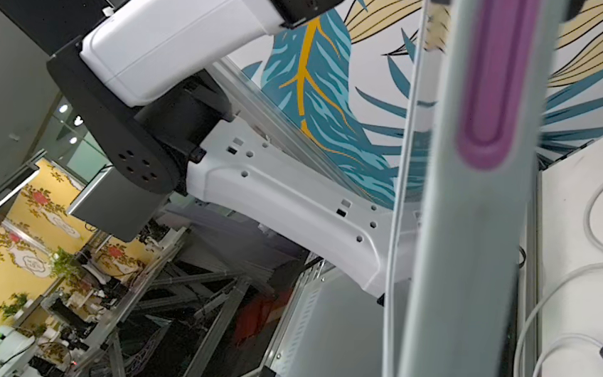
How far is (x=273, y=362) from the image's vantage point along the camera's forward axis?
90.8 centimetres

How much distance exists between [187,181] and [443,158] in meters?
0.404

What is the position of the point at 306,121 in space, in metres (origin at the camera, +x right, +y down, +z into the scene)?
(0.016, -0.100, 0.790)

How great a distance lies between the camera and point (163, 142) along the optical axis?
0.428 meters

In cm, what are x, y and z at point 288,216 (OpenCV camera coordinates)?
(-0.7, 2.3, 42.9)

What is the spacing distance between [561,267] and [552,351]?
0.095 m

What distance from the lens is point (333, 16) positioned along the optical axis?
25.98 inches

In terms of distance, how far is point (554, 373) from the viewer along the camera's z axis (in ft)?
1.267

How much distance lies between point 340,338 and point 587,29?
0.540 metres

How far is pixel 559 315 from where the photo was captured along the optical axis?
0.420 metres

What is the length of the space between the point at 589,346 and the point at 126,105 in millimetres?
424

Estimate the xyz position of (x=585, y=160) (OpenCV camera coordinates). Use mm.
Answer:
(348, -33, 528)

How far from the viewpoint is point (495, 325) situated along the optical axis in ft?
0.190

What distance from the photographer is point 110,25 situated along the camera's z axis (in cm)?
37.5

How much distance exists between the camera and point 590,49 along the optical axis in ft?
1.786

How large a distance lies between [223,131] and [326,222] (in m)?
0.114

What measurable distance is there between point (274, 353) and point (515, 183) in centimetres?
93.6

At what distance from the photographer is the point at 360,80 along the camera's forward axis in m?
0.703
